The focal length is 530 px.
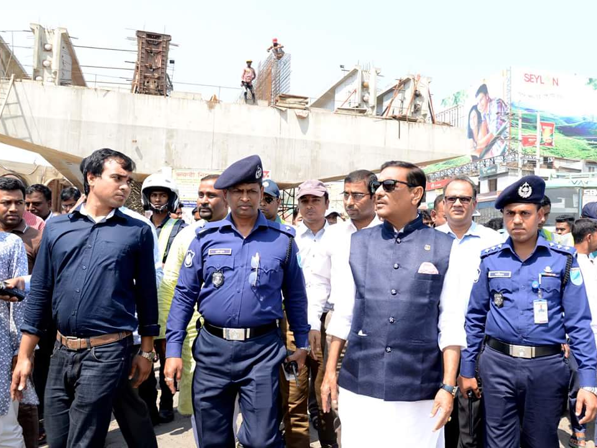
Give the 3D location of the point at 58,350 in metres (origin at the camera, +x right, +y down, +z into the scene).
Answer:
(-1.41, 0.74, 3.12)

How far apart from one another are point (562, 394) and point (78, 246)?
9.87 ft

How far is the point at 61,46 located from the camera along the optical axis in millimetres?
15982

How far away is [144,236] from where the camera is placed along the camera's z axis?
3243mm

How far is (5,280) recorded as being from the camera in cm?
356

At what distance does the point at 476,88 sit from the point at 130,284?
6225 cm

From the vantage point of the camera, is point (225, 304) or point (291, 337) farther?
point (291, 337)

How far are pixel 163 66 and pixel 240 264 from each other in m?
14.8

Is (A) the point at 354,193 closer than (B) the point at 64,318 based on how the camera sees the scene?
No

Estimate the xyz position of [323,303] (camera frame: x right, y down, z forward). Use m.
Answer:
(0.19, 0.62, 4.10)

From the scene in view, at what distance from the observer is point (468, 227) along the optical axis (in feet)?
15.6

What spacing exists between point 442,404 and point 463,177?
2.73 metres

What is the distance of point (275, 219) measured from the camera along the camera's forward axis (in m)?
5.60

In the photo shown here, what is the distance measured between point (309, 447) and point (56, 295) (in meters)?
2.26

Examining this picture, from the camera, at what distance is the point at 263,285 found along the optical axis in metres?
3.17

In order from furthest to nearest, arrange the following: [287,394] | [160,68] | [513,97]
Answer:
[513,97], [160,68], [287,394]

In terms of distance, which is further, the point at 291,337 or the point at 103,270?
the point at 291,337

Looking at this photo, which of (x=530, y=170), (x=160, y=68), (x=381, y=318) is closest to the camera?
(x=381, y=318)

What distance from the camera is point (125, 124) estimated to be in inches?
634

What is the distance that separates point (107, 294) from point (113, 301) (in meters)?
0.05

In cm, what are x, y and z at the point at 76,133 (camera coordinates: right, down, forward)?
(-662, -269, 1582)

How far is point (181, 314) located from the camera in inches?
127

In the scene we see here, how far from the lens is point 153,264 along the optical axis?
10.7ft
